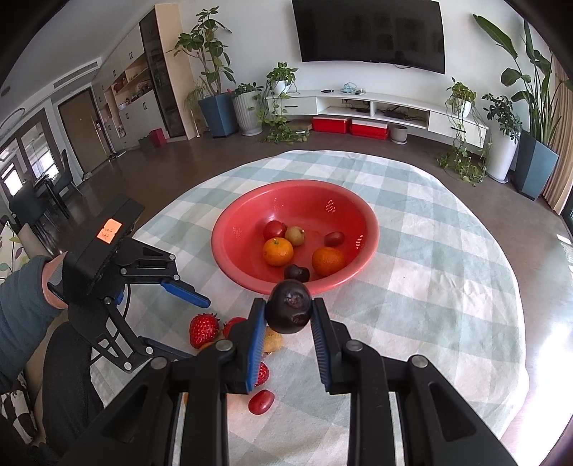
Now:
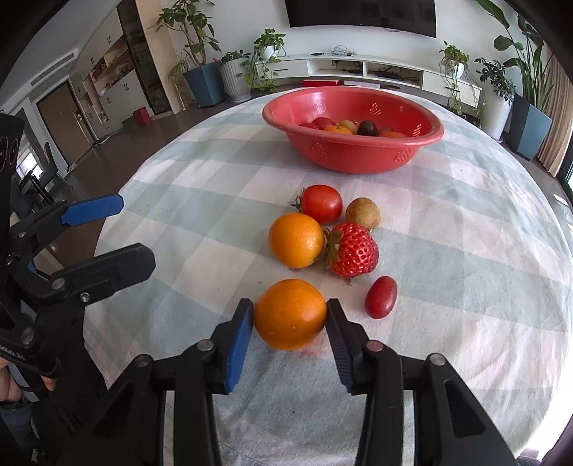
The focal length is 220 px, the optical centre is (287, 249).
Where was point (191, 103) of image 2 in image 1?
[205, 130]
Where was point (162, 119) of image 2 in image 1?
[177, 142]
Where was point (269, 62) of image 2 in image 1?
[279, 98]
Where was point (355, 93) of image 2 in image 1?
[313, 189]
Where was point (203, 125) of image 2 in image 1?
[190, 196]
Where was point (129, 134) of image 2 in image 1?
[144, 153]
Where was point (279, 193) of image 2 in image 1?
[223, 301]
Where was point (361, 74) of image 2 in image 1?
[368, 114]
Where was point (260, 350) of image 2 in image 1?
hidden
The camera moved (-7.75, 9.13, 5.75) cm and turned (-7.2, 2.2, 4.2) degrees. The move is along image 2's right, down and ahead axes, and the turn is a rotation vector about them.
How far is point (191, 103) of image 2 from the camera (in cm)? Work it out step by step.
Match in image 1: (205, 130)
Lens distortion: too large to triangulate
Depth ≈ 229.5 cm
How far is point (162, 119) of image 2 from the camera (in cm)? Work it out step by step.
Match in image 1: (177, 142)
Lens distortion: too large to triangulate
Depth ≈ 233.7 cm
